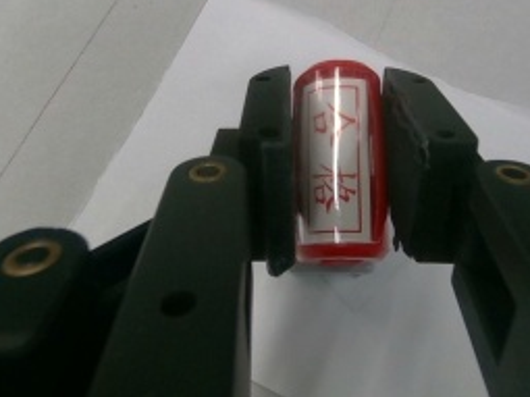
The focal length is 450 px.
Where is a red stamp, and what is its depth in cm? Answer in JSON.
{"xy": [339, 163], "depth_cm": 10.2}
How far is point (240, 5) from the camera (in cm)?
15.9
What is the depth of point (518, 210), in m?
0.070
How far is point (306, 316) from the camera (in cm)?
13.0
